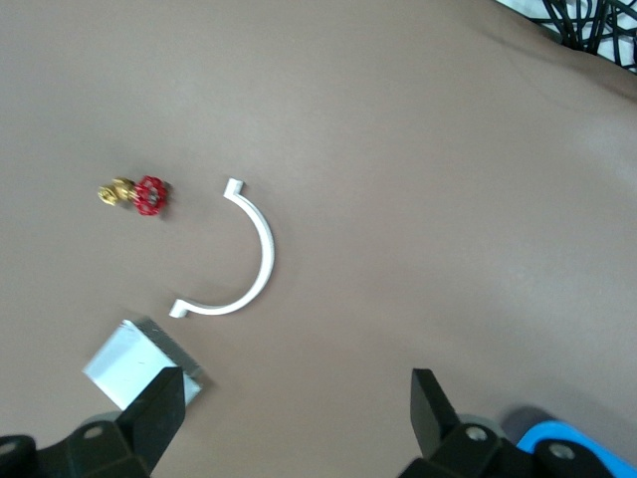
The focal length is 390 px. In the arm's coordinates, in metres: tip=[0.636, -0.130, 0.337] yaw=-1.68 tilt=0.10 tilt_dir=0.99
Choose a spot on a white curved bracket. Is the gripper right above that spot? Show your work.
White curved bracket: pixel (182, 306)
Where the gripper would land: (337, 279)
Error right in the image ≈ -0.201 m
Error up in the image ≈ -0.030 m
Image right, in the arm's axes = (cos(yaw), sin(yaw)) = (cos(-1.68), sin(-1.68)) = (-0.109, -0.994)
Image up, in the arm's axes = (-sin(yaw), cos(yaw)) = (0.994, -0.109)
Move = error right · image right + error up · image up = -0.201 · (-0.109, -0.994) + (-0.030) · (0.994, -0.109) = (-0.008, 0.203) m
Target = tip + move = (0.636, -0.130) + (-0.008, 0.203) = (0.628, 0.073) m
Length of the move = √((-0.008)² + 0.203²) = 0.203 m
Lined up (within 0.02 m)? 0.203 ≥ 0.02, so no
